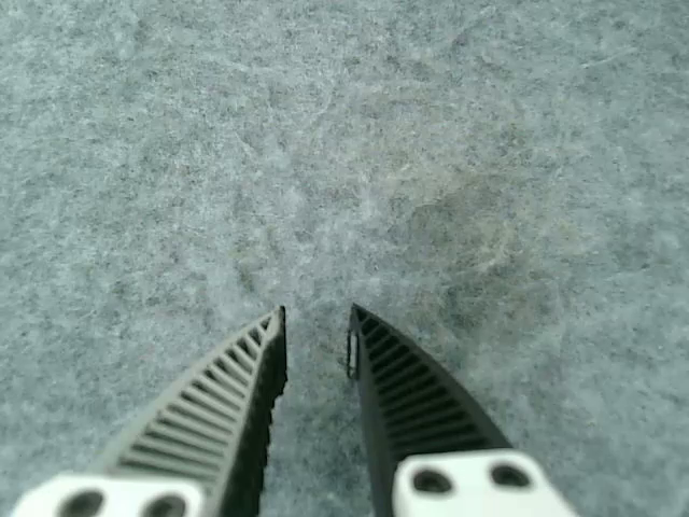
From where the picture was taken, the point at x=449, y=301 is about 17.9 centimeters away.
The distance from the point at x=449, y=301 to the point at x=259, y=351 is 8.8 centimeters.
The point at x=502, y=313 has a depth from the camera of 17.5 centimeters.
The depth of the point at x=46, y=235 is 18.1 centimeters.
